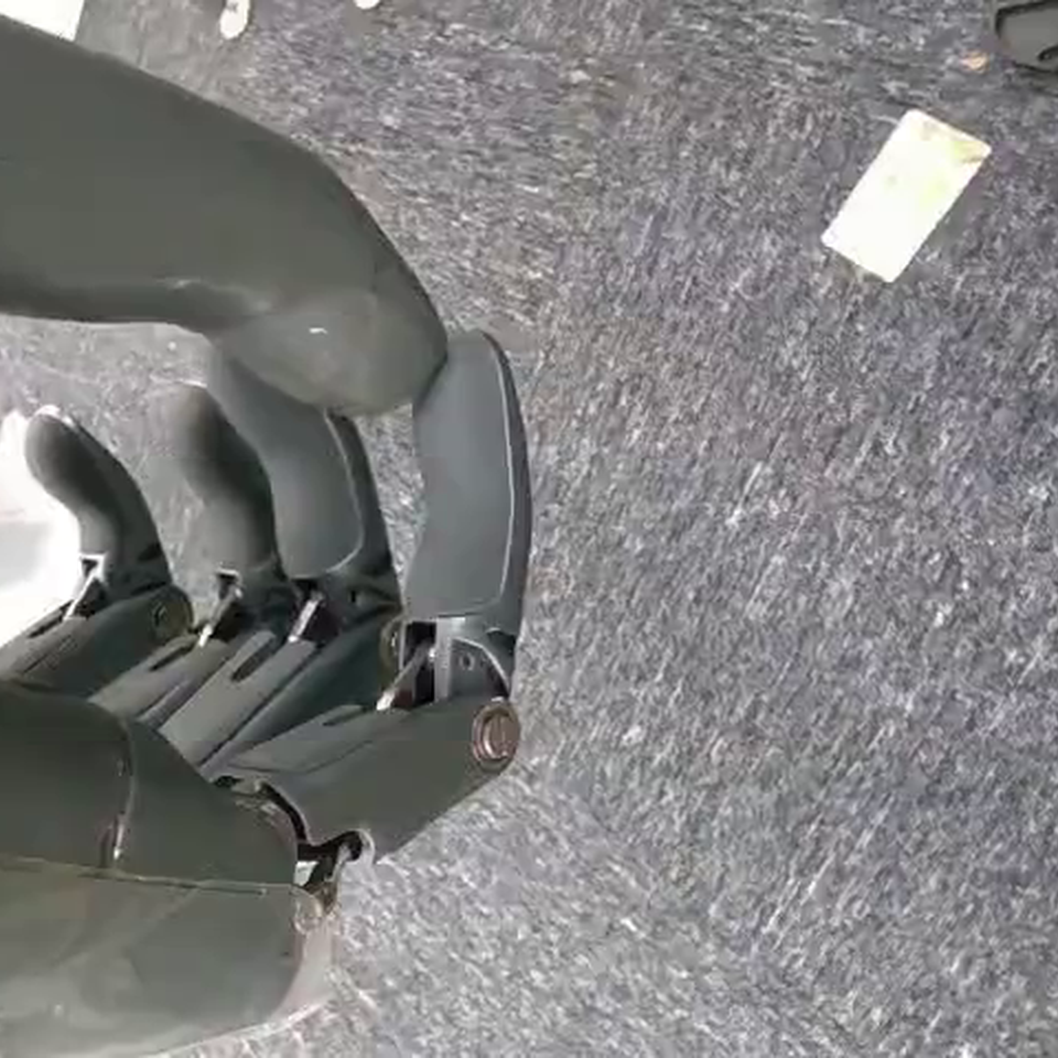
Set the gripper width for the small pale rectangle at x=920, y=175: how wide is it?
A) 0.234m
B) 0.112m
C) 0.054m
C
Quick one: depth of the small pale rectangle at x=920, y=175?
A) 0.566m
B) 0.363m
A
